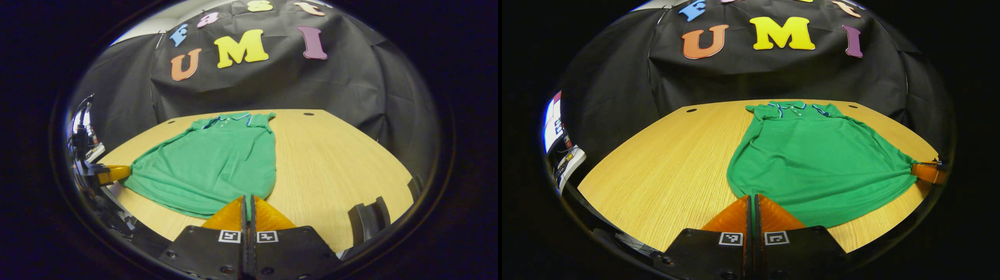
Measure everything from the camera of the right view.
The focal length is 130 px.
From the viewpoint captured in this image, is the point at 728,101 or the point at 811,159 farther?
the point at 728,101

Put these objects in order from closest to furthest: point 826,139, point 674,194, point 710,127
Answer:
point 674,194 < point 826,139 < point 710,127

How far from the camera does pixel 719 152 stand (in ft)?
0.823

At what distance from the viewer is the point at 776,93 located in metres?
0.648

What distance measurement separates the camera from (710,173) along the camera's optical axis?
0.204 metres

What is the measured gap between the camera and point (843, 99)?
630 millimetres

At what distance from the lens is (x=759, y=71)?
0.583 metres

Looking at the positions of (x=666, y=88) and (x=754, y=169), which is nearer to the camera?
(x=754, y=169)

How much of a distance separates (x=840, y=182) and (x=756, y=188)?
13.8 cm

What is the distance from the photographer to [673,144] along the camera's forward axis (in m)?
0.284

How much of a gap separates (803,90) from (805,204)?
698mm

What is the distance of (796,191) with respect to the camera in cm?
15.1

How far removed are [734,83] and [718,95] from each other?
0.128m

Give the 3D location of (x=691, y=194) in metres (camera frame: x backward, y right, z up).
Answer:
(-0.169, -0.097, -0.097)

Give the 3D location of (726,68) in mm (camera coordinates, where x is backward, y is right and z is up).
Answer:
(-575, -138, 459)

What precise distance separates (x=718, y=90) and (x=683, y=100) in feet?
0.851

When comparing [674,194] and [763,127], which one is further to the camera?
[763,127]

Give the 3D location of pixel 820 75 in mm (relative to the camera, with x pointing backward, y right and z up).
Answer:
(-564, 417, 454)

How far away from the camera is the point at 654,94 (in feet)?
2.094

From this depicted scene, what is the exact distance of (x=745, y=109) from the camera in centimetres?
48.9

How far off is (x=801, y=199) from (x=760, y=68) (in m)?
0.694

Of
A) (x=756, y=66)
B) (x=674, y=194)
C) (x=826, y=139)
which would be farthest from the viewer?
(x=756, y=66)

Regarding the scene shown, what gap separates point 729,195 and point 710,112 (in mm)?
414
